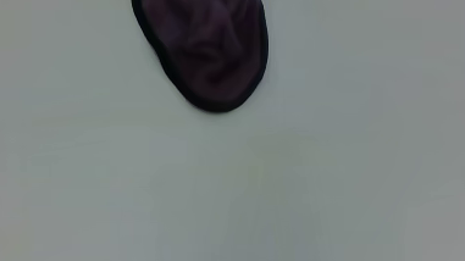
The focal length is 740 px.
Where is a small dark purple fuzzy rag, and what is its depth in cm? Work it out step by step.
Pixel: (208, 28)
Endpoints: (132, 0), (268, 44)
Size in the image = √((268 − 132)² + (44 − 0)²) = 143 px
Physical size ≈ 12.1 cm
Distance = focal length × physical size ÷ size in the image = 740 × 12.1 ÷ 143 = 62.6 cm
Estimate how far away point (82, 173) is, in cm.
54.1
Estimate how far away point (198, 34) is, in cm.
58.3
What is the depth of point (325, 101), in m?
0.59
